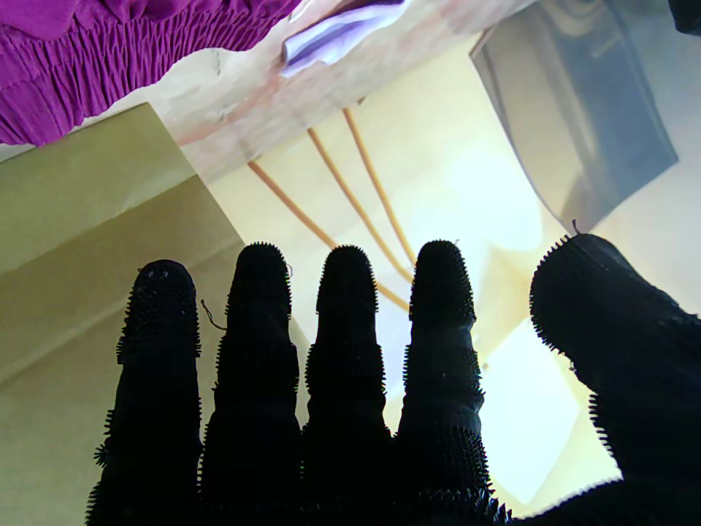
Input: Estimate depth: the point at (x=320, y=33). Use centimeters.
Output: approximately 31.1 cm
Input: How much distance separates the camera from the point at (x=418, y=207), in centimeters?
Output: approximately 61.3 cm
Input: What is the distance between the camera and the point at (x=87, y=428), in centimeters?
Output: approximately 20.9 cm
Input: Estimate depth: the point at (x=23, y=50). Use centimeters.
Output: approximately 15.6 cm
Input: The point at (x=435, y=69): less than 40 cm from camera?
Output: nope
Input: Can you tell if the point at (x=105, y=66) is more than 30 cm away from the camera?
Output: nope
